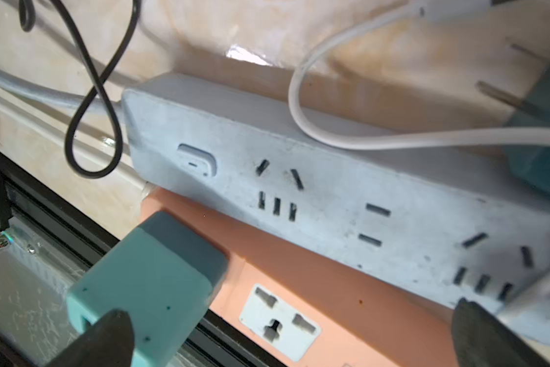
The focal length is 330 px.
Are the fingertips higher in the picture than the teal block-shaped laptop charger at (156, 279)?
no
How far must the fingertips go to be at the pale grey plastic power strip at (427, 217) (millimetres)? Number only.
51
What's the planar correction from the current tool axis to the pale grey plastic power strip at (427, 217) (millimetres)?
42 to the right; 21 up
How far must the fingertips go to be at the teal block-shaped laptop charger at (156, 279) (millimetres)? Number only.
62
